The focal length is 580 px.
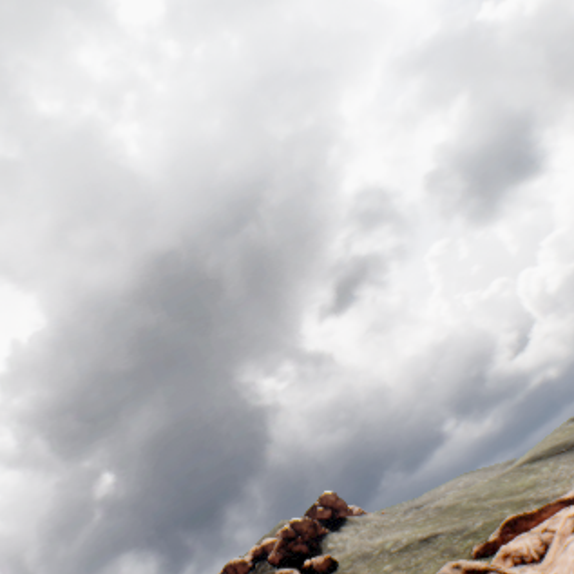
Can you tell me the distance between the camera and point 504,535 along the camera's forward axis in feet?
260

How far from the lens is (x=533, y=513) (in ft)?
262

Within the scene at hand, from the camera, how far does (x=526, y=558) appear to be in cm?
6676

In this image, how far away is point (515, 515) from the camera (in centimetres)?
8050

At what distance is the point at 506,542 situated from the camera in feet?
258

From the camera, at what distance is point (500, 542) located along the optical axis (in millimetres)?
79003
